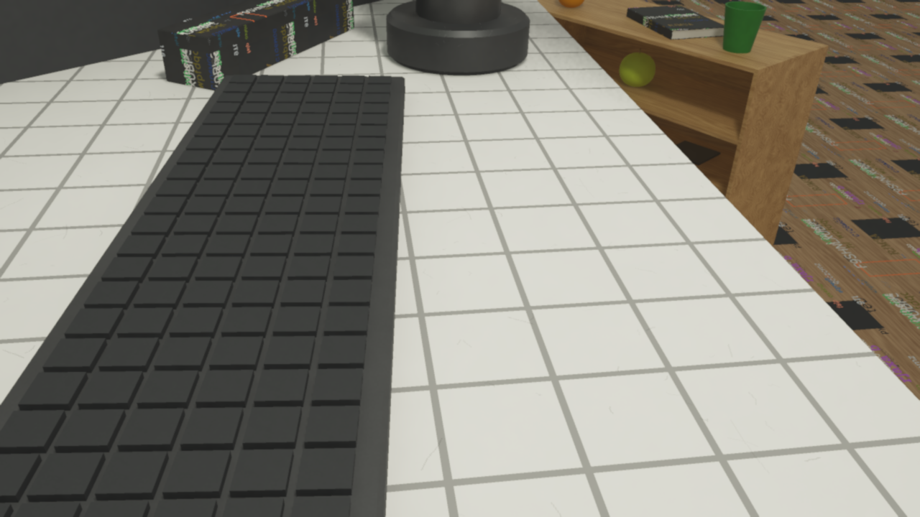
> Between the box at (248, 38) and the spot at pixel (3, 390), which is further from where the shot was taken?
the box at (248, 38)
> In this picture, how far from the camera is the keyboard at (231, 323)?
~11.3 inches
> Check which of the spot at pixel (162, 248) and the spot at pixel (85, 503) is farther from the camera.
the spot at pixel (162, 248)
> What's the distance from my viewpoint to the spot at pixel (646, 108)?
~58.0 inches
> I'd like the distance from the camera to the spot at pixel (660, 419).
~10.7 inches
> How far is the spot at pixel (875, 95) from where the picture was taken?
~125.0 inches
